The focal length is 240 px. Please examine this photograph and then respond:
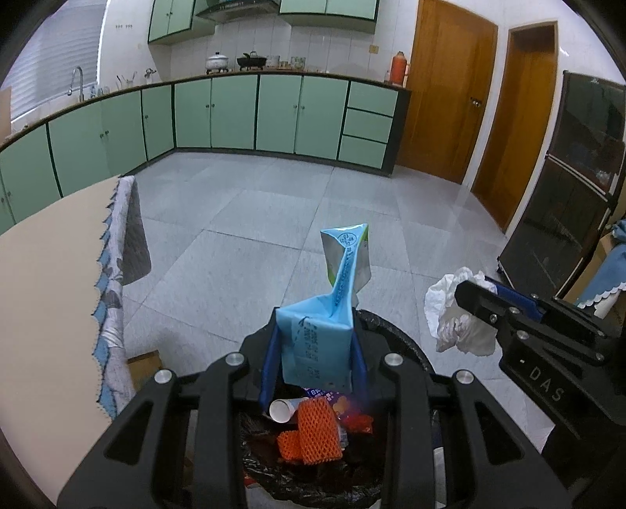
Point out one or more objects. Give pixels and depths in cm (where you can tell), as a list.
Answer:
- patterned cloth (117, 255): 17.9 cm
- table (46, 274)
- paper cup (281, 409): 38.4 cm
- cardboard box (144, 368): 46.7 cm
- dark glass cabinet (563, 195)
- black bag (406, 344): 38.6 cm

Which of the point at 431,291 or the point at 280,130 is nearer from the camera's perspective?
the point at 431,291

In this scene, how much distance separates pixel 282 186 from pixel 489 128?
7.306ft

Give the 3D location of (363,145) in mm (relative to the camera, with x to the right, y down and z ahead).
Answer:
(387, -911, 1782)

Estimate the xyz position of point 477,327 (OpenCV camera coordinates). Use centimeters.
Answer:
(10.4, 4.5, 12.4)

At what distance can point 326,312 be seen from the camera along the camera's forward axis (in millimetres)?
103

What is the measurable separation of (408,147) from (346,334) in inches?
102.35

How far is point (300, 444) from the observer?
319mm

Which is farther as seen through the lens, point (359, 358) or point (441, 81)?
point (441, 81)

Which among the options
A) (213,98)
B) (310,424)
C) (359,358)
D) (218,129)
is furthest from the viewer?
(218,129)

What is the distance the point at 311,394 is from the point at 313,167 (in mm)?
1754

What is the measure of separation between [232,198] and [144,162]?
48.09 inches

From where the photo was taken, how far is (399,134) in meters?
1.67

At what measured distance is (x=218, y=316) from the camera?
72.5 centimetres

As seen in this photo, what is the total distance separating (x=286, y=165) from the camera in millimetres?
1856

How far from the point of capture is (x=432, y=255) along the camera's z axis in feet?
3.73

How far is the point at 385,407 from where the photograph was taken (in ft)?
0.20

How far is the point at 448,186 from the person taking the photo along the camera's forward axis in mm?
2076
